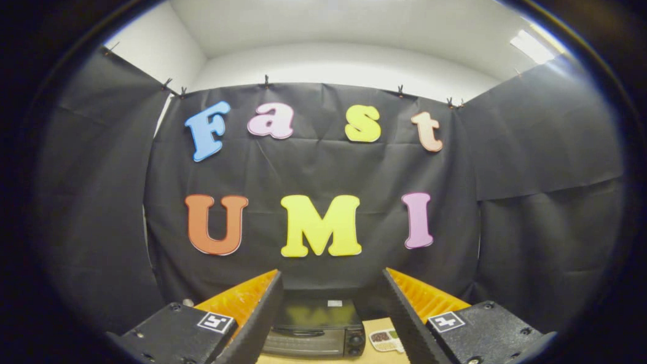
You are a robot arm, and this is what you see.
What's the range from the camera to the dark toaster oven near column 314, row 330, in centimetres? The depth is 37.6 centimetres.
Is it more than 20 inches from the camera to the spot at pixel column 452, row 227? yes
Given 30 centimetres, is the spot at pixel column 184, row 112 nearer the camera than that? no
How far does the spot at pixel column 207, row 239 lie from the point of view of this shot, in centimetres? 71.7 centimetres or so.
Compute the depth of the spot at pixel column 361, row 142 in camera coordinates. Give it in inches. I'd say 36.4 inches.
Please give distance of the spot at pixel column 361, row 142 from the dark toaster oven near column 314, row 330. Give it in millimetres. I get 887 millimetres.
